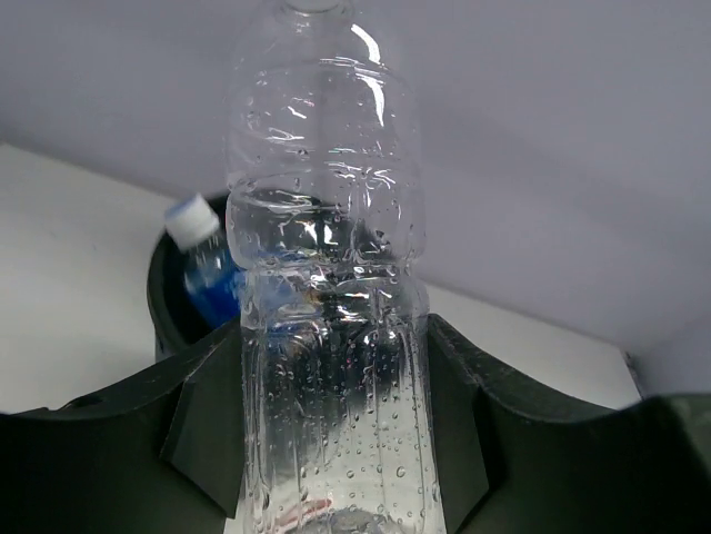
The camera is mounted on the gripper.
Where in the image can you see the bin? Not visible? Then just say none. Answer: (163, 306)
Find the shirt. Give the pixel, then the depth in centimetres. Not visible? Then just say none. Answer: none
